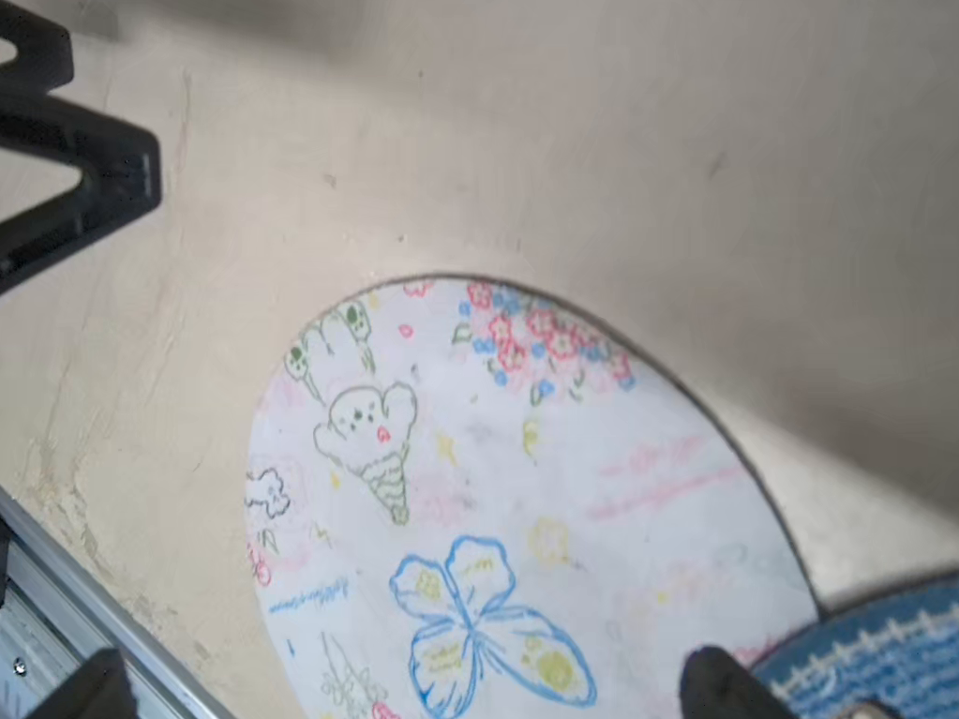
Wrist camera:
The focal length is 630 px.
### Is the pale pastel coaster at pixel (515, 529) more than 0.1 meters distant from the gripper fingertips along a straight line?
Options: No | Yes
No

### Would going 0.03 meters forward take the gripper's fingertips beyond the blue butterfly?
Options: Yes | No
No

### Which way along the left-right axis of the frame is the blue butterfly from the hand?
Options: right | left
right

